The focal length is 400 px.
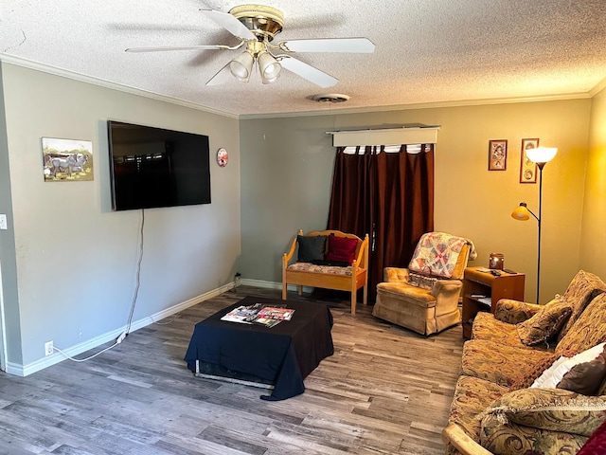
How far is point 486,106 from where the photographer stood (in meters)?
4.53

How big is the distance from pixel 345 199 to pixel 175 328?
255cm

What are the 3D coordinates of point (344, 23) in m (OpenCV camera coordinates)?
(0.24, -1.18, 2.33)

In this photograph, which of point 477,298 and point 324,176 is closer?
point 477,298

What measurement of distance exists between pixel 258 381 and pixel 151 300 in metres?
1.90

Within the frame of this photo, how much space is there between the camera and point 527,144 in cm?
442

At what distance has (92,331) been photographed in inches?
146

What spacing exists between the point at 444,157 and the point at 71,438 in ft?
14.4

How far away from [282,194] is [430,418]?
3.63 metres

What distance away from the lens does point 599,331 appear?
2033 mm

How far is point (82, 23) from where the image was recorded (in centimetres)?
232

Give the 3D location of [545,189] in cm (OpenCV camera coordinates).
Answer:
(264, -42, 439)

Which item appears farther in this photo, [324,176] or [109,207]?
[324,176]

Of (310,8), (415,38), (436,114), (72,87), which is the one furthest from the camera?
(436,114)

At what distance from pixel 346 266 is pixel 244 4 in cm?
334

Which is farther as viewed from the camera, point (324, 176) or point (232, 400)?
point (324, 176)

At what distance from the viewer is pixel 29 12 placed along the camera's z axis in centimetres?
217

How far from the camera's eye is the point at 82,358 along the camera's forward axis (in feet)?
11.4

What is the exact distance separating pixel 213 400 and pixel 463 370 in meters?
1.67

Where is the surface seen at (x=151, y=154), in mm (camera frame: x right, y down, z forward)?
(-1532, -744, 4094)

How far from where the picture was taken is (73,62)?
308 centimetres

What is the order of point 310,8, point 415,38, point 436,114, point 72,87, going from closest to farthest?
point 310,8, point 415,38, point 72,87, point 436,114

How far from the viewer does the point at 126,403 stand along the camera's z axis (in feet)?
9.11
